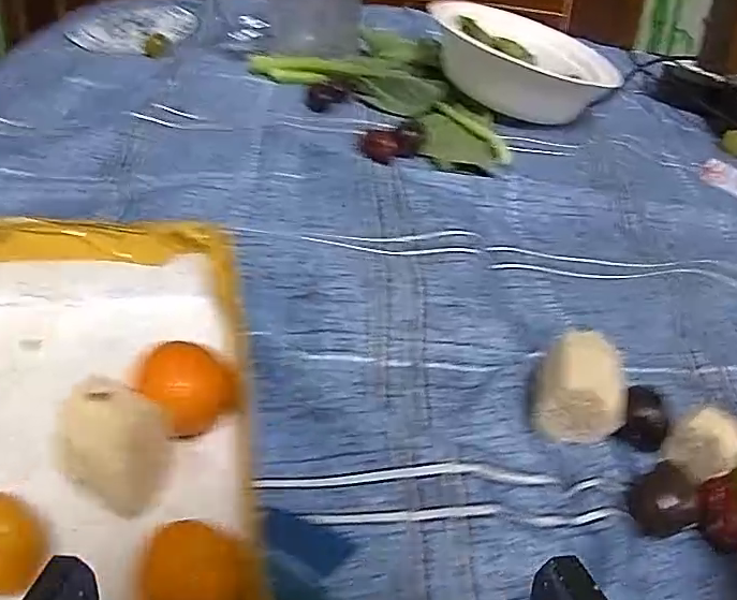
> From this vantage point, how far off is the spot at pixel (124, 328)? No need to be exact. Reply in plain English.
The spot at pixel (124, 328) sits about 272 millimetres away.
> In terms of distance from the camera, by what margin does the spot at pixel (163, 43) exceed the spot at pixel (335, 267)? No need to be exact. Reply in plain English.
It's 229 millimetres deeper.
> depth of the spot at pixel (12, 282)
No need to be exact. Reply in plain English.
270 millimetres, roughly.
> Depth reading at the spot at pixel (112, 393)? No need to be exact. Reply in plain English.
Roughly 199 millimetres.
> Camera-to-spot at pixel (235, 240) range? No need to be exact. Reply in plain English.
The camera is 327 millimetres from the spot at pixel (235, 240).
